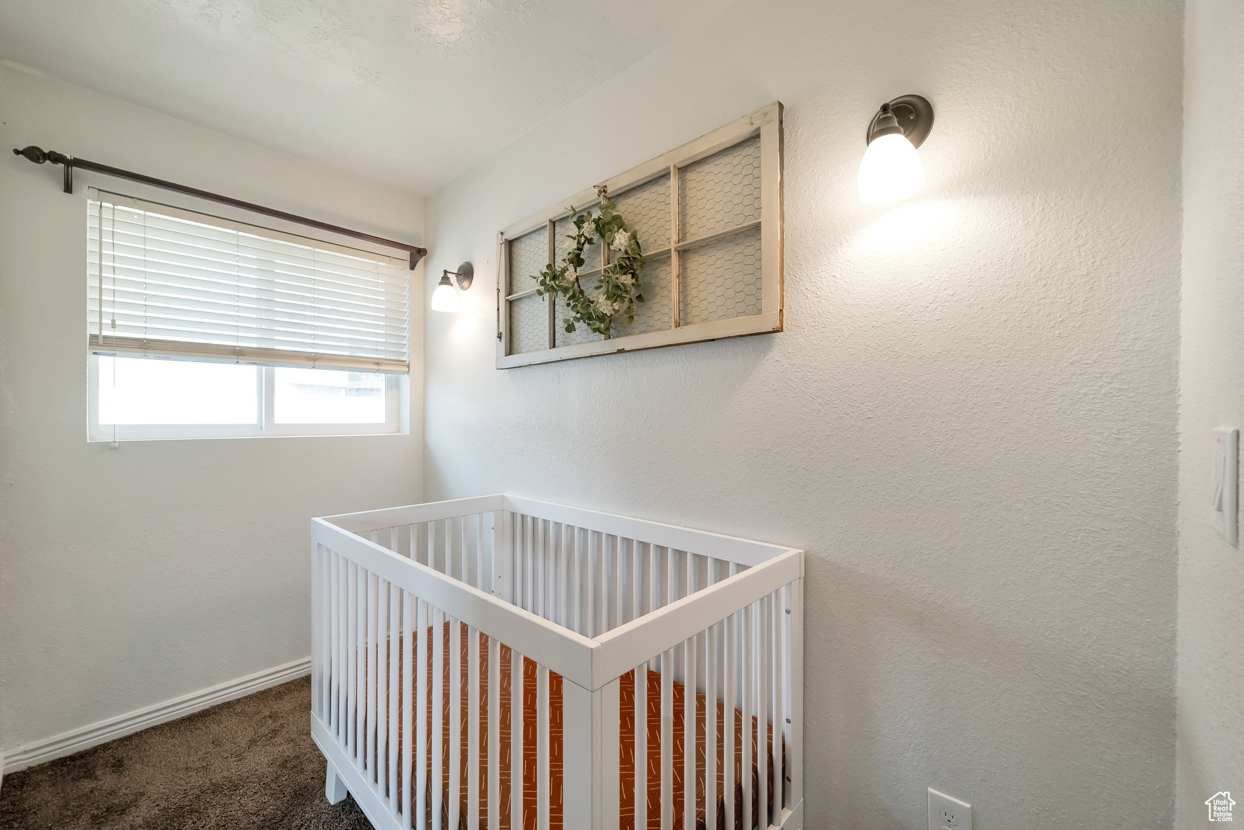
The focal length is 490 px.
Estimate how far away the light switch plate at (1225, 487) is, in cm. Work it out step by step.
Edge pixels: (1226, 428), (1225, 540)
Physical size ≈ 14.7 cm
Size in the image = √((1226 − 1225)² + (540 − 428)²) = 112 px
Distance from the camera = focal length × physical size / size in the image = 490 × 14.7 / 112 = 64.3 cm
